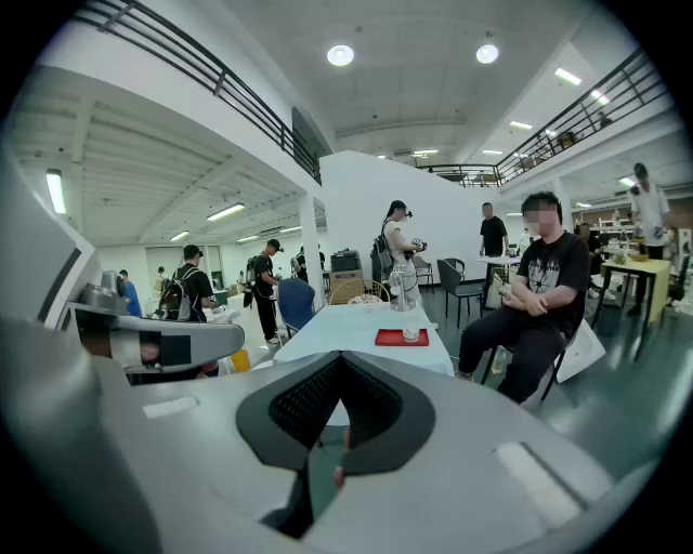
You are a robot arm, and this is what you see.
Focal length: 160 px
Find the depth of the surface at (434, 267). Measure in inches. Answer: 130.0 in
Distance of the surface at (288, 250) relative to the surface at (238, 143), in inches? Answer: 162.8 in
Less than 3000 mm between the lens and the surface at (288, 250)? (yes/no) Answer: no
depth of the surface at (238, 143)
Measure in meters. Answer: 1.369 m
